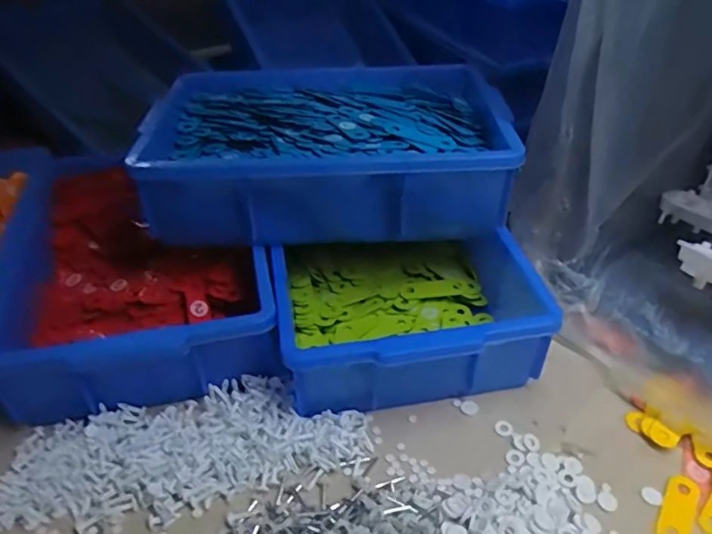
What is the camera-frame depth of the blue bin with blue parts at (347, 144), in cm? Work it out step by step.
Edges: (124, 161), (523, 149)
Actual size across the view ≈ 44.4 cm
Size in the image = √((523 − 124)² + (161 − 149)²) = 399 px
Focal length ≈ 560 px
Distance = focal length × actual size / size in the image = 560 × 44.4 / 399 = 62.3 cm
